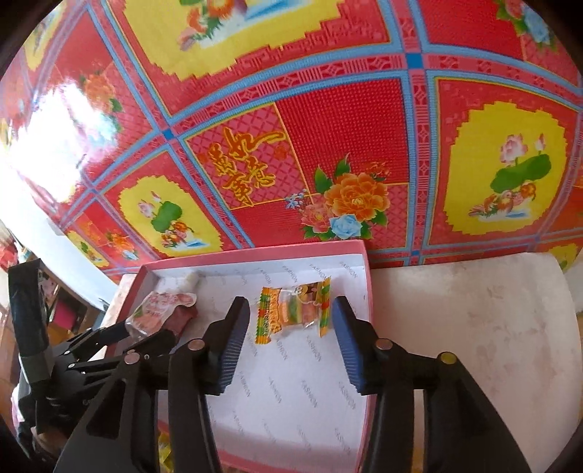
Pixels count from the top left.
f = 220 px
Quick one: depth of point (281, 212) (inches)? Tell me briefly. Point (281, 212) lies at roughly 6.3 in from the camera.
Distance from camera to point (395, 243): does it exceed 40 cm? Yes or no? No.
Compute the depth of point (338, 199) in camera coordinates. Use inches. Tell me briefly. Point (338, 199) lies at roughly 5.5 in from the camera.
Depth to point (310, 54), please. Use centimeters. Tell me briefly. From the lens, point (310, 54) is about 7.4 cm away.
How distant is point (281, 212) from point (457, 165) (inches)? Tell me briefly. Point (457, 165) and point (281, 212) sit about 4.8 in from each other.
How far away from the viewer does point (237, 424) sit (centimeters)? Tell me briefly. Point (237, 424) appears at a camera distance of 12.6 cm.
